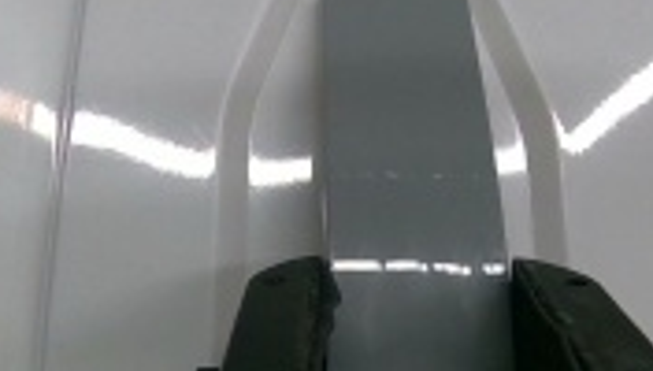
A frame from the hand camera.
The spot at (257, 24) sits 14.3 cm from the camera.
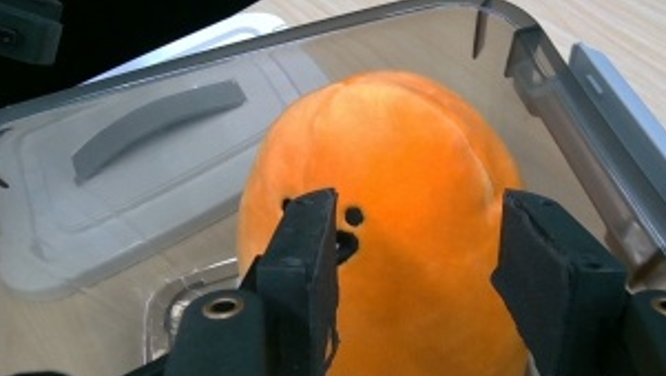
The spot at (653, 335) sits 5.8 cm from the camera.
